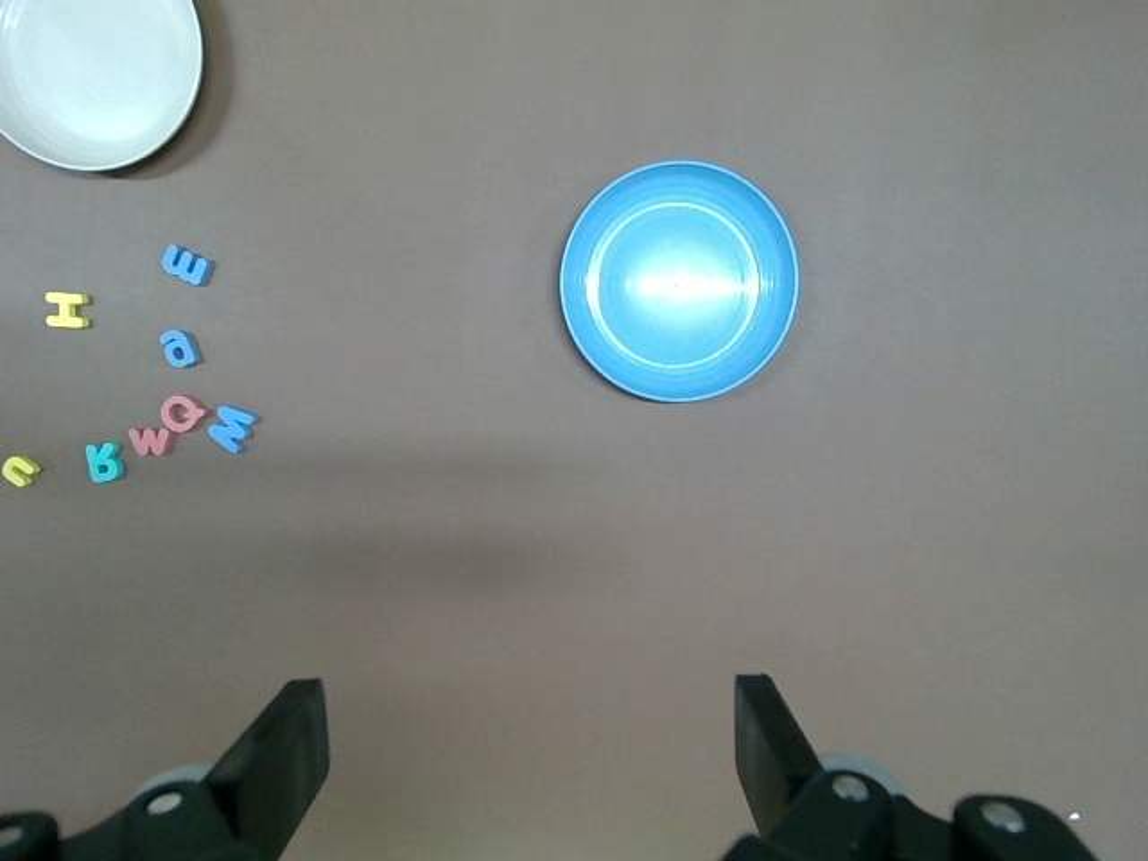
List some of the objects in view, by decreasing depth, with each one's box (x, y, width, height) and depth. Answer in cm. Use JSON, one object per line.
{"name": "blue letter", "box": [86, 441, 38, 42], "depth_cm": 61.5}
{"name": "pink letter", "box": [127, 427, 49, 29], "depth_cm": 61.4}
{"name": "pink letter", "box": [160, 395, 48, 39], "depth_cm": 61.4}
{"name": "blue letter", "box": [208, 405, 50, 49], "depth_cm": 61.0}
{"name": "blue letter", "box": [160, 330, 41, 40], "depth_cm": 60.6}
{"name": "yellow letter", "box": [45, 292, 46, 36], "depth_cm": 59.9}
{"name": "blue letter", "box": [163, 244, 50, 41], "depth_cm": 59.4}
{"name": "blue plate", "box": [560, 161, 238, 241], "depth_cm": 59.4}
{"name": "white plate", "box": [0, 0, 203, 170], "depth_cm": 58.0}

